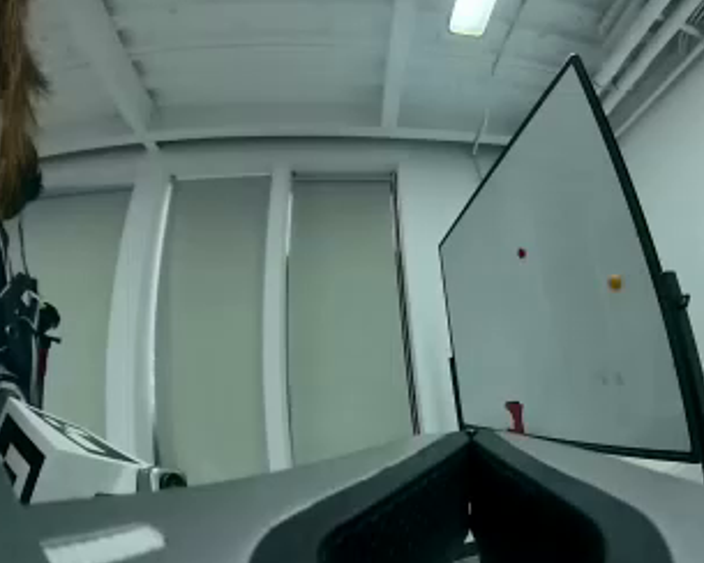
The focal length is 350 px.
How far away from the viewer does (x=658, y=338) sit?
0.41 metres

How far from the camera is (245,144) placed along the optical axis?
7.621 ft

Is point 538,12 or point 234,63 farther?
point 234,63

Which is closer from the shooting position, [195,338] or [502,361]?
[502,361]

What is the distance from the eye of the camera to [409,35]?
147.2cm

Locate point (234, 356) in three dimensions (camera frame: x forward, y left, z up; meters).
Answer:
(2.061, 0.675, -0.417)

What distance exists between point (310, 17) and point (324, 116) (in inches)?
25.68

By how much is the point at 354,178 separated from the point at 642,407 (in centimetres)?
220.7

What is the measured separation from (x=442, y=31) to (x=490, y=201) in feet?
3.86

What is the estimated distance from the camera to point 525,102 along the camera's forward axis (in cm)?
196.7

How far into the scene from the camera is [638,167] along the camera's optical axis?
1.60m

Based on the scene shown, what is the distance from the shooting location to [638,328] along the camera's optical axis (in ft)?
1.52

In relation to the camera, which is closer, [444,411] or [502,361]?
[502,361]

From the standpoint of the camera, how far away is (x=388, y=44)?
1.70m

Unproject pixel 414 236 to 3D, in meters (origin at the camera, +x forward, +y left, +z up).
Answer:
(2.147, -0.375, 0.280)

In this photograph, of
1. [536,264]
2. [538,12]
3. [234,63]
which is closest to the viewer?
[536,264]

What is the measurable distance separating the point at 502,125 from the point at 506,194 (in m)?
1.61

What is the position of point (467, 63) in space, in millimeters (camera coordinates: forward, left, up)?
(1745, -588, 1280)

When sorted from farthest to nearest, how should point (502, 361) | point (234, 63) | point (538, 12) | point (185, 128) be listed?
point (185, 128)
point (234, 63)
point (538, 12)
point (502, 361)

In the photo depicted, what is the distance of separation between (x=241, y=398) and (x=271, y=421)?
0.915ft

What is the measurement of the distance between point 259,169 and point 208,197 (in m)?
0.38

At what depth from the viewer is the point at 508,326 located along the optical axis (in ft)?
3.15

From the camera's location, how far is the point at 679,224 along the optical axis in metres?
1.31
